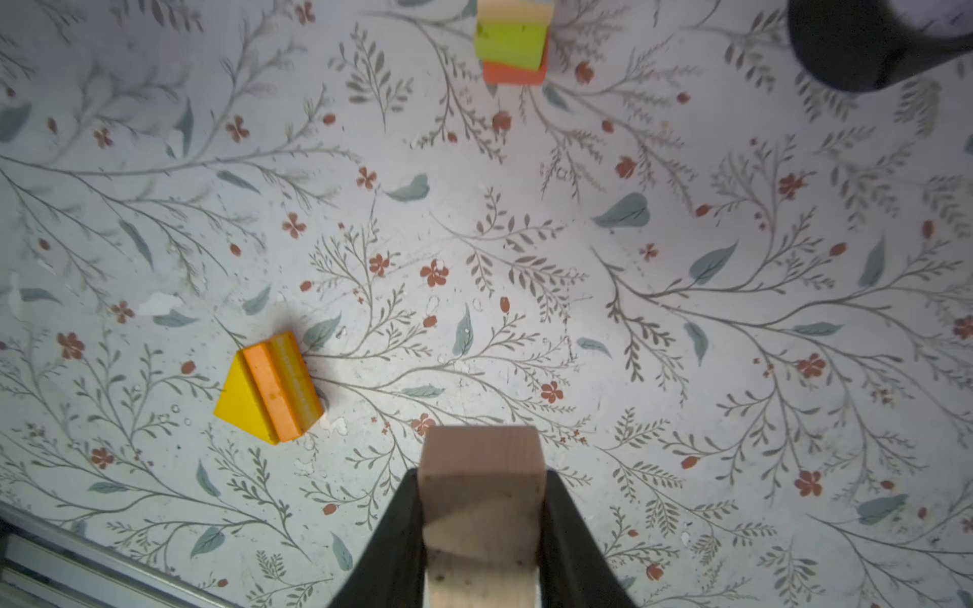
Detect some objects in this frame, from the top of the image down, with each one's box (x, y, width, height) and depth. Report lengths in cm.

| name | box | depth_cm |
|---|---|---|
| green block | [474, 22, 73, 48] | 14.3 |
| orange block | [483, 42, 65, 44] | 16.3 |
| yellow block | [266, 331, 58, 102] | 21.5 |
| orange block | [242, 343, 61, 98] | 19.8 |
| yellow block | [214, 352, 65, 93] | 20.2 |

